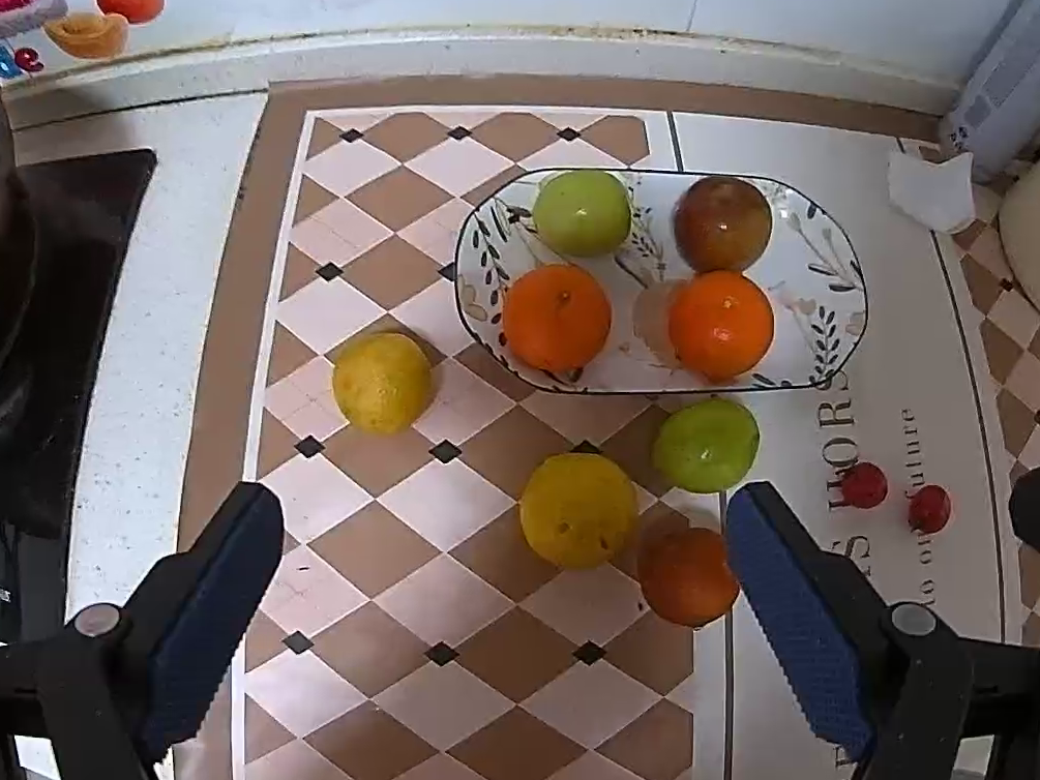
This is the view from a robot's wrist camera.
The lemon located at (577, 511) less wide than 10 cm? (yes/no)
yes
In three-dimensional space, how far apart are the brownish fruit located at (721, 221) and the lemon located at (577, 511), in cm?
19 cm
What's the distance to the plate located at (807, 268) from the camera position, in cm?
41 cm
